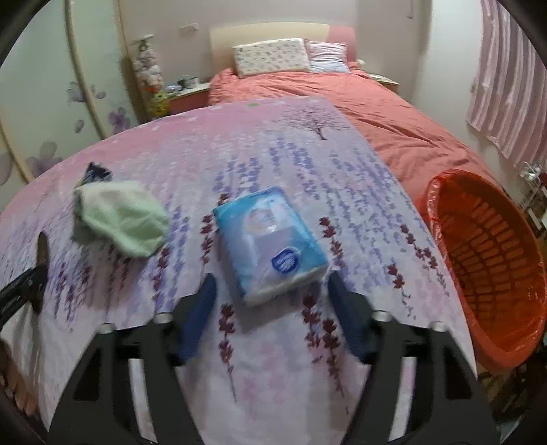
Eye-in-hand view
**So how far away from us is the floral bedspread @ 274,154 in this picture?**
approximately 8.9 inches

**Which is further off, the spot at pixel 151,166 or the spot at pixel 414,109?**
the spot at pixel 414,109

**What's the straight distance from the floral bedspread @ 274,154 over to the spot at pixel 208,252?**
approximately 5.2 inches

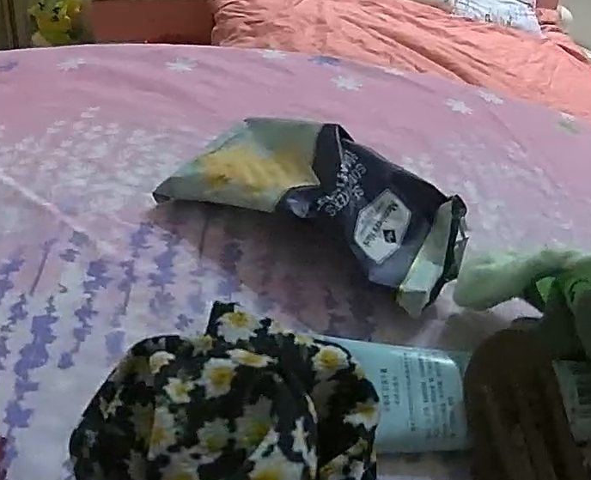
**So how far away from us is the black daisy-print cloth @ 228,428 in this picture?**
approximately 3.5 inches

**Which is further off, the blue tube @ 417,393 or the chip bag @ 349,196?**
the chip bag

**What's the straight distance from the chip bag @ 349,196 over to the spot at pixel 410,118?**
approximately 5.8 inches

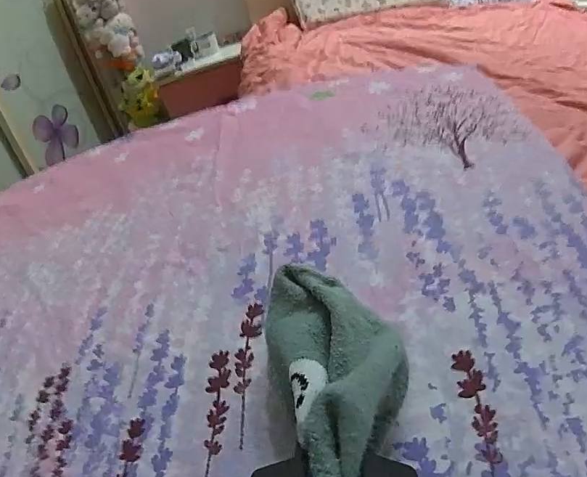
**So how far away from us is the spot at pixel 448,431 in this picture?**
approximately 5.0 inches

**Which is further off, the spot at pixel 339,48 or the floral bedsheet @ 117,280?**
the spot at pixel 339,48

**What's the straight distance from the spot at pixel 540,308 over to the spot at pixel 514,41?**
approximately 56.7 inches

